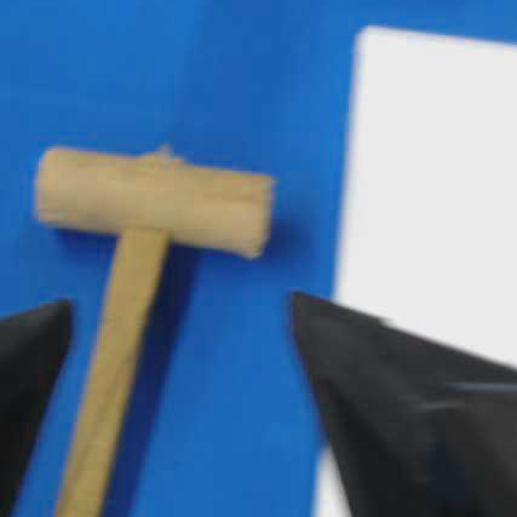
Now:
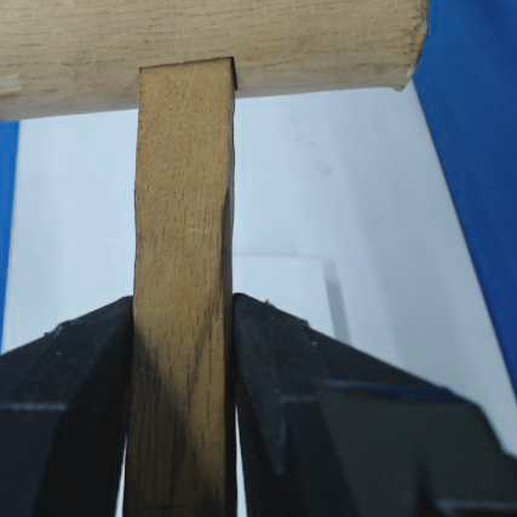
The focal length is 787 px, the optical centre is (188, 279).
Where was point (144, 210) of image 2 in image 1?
moved
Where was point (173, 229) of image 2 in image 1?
moved
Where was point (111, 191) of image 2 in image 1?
[440, 117]
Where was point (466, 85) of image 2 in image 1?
out of view
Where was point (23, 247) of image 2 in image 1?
[362, 150]
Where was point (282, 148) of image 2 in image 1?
out of view
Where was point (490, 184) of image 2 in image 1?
out of view
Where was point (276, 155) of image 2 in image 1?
out of view
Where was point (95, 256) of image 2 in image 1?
[422, 164]
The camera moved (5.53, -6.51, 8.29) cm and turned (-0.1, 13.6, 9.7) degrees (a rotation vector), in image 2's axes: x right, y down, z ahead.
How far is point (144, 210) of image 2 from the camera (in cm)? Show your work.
Same point in image 1: it moved, so can't triangulate
Estimated depth ≈ 14.0 cm
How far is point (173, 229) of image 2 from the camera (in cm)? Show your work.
Same point in image 1: it moved, so can't triangulate
Estimated depth ≈ 13.7 cm
